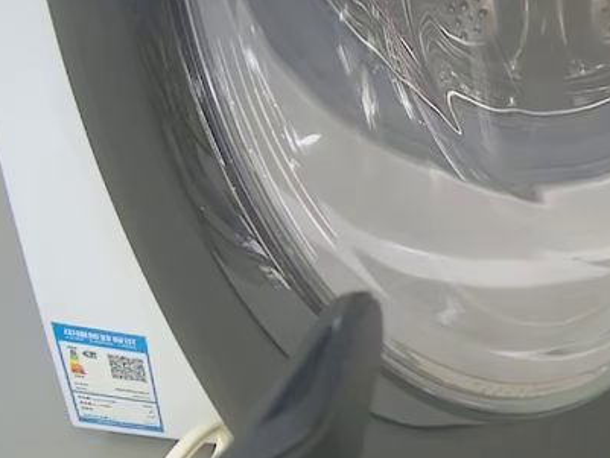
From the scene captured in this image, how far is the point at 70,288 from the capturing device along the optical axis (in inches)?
23.15

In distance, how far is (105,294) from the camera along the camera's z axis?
0.58m

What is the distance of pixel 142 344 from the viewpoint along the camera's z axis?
606 mm

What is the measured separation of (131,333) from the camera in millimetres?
603

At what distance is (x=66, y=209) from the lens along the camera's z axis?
0.54 meters

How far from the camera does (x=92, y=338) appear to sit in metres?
0.61

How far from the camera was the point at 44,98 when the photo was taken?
0.49 meters
